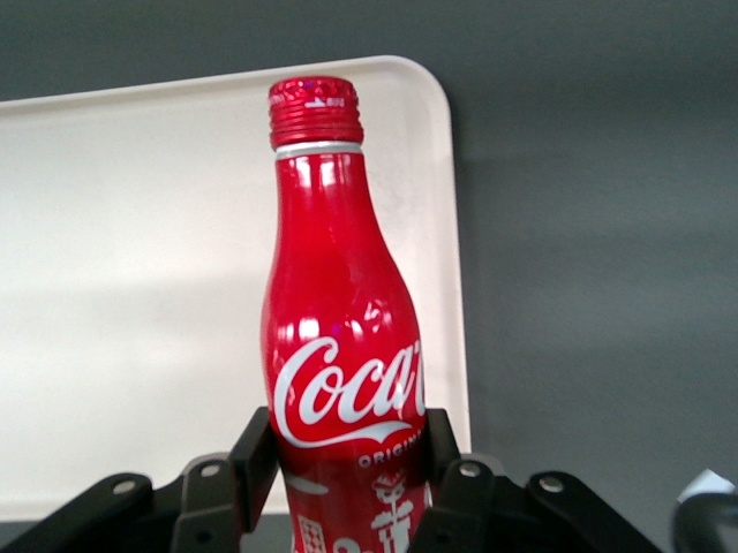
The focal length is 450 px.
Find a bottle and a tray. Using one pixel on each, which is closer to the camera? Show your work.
Bottle: pixel (339, 325), depth ≈ 11.5 cm
Tray: pixel (140, 189), depth ≈ 26.9 cm
Compare the depths: 11.5 < 26.9
Closer: bottle
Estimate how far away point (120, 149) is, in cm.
26.6
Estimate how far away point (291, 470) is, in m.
0.13
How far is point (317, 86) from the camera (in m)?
0.12
